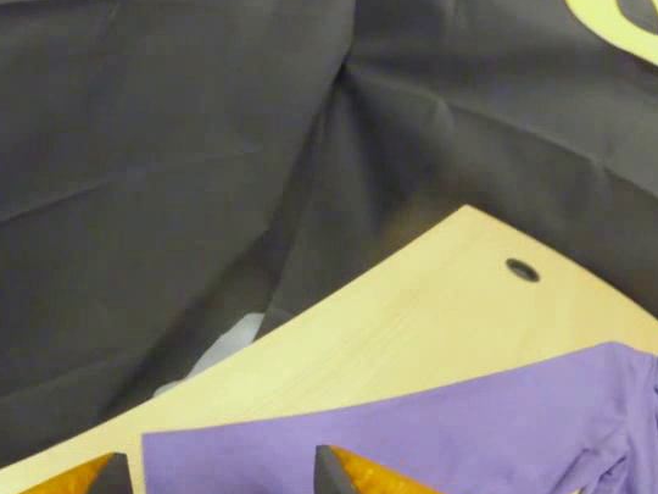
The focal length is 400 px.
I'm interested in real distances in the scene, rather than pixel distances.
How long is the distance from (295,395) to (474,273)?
1.022 ft

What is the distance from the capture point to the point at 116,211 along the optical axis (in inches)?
25.26

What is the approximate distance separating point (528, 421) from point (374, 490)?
9.46 inches

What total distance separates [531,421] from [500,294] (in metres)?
0.20

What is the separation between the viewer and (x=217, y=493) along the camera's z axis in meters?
0.17

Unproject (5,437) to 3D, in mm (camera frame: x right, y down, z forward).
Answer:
(-688, 477, 536)

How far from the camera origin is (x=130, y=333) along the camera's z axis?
766mm

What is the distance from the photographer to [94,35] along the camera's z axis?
0.48 metres

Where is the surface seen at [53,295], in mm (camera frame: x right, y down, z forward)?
(-502, 94, 579)

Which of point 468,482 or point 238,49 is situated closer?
point 468,482

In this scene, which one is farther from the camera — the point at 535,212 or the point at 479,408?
the point at 535,212

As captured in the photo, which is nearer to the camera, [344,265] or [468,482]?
[468,482]

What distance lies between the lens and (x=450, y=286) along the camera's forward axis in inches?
16.99

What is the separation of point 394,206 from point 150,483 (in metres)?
0.88

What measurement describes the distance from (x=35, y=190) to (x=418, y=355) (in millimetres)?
614

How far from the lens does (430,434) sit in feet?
0.81

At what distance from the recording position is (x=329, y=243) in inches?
43.99

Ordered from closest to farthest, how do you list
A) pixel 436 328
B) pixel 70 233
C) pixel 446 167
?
pixel 436 328 → pixel 70 233 → pixel 446 167

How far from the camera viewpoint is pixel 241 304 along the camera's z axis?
3.425ft

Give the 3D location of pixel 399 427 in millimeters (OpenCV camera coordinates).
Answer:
(57, 140, 247)

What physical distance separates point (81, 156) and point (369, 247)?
73.4cm

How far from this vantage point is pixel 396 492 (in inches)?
4.11

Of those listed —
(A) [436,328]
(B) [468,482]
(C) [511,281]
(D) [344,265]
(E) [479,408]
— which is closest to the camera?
(B) [468,482]
